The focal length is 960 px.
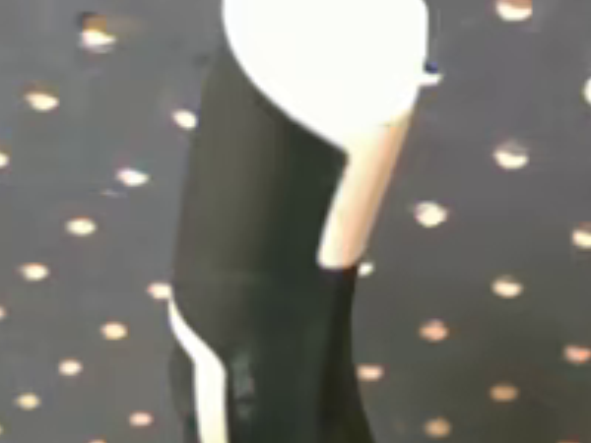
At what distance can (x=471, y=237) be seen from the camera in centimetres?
15.2

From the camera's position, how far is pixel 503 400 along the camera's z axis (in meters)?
0.17

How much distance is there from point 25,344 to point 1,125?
0.06 m

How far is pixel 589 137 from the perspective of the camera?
0.13 meters

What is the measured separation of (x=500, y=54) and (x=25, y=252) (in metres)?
0.11

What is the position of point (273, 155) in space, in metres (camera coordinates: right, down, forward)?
(-0.001, -0.004, 0.064)

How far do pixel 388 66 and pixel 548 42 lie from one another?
0.07 meters

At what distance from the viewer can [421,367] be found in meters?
0.17

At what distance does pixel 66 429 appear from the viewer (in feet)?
0.75

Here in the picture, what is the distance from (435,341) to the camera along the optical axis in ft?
0.56

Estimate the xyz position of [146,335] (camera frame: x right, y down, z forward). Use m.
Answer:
(-0.027, 0.022, 0.198)

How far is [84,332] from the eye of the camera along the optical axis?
0.672 feet

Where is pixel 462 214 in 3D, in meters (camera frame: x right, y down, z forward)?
(0.027, -0.001, 0.149)

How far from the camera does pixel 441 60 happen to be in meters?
0.13

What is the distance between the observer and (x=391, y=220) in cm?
15.5
